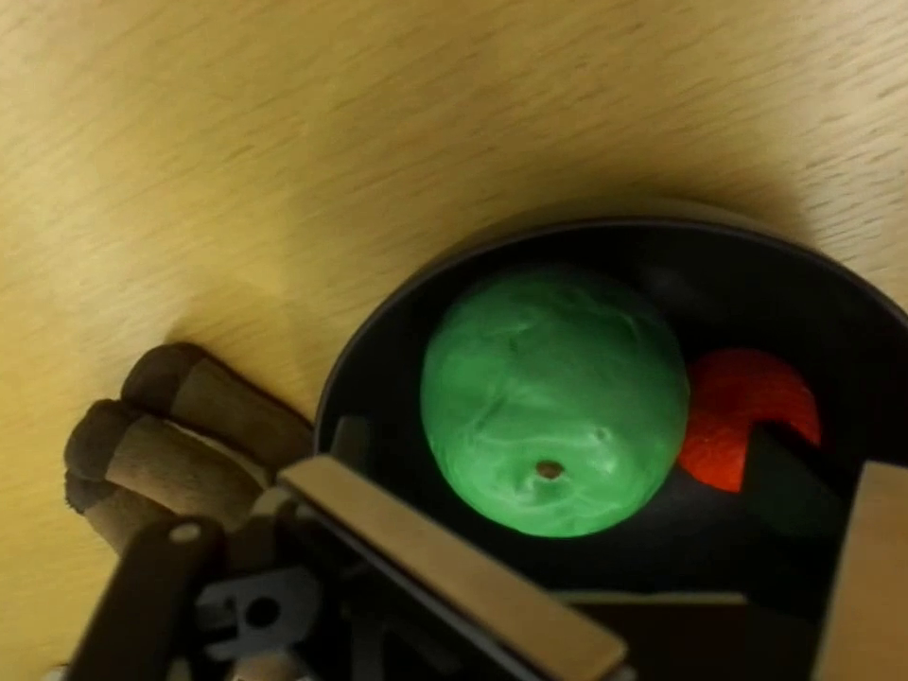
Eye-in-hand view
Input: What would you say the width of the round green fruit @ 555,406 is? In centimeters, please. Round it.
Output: 7
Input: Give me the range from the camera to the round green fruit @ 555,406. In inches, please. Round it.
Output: 7
